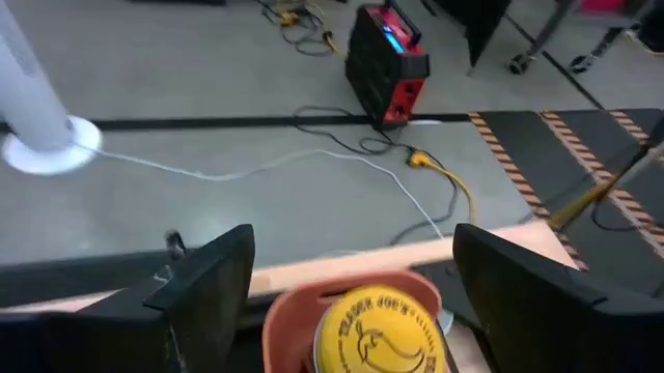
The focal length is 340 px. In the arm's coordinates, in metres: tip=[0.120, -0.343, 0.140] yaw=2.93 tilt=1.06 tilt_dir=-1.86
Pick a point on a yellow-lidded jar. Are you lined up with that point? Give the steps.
Yellow-lidded jar: at (379, 326)
Going straight down, the gripper lands at: (342, 287)
Gap right in the image ≈ 0.013 m
Gap up in the image ≈ -0.015 m
Image right, in the arm's axes = (cos(yaw), sin(yaw)) = (cos(2.93), sin(2.93)) = (-0.978, 0.210)
Image up, in the arm's axes = (-sin(yaw), cos(yaw)) = (-0.210, -0.978)
Move = gap right × image right + gap up × image up = 0.013 × (-0.978, 0.210) + (-0.015) × (-0.210, -0.978) = (-0.010, 0.017) m
Goal = tip + move = (0.120, -0.343) + (-0.010, 0.017) = (0.110, -0.326) m
Length of the move = √((-0.010)² + 0.017²) = 0.01972 m
Lined up (within 0.02 m)? 0.01972 < 0.02, so yes
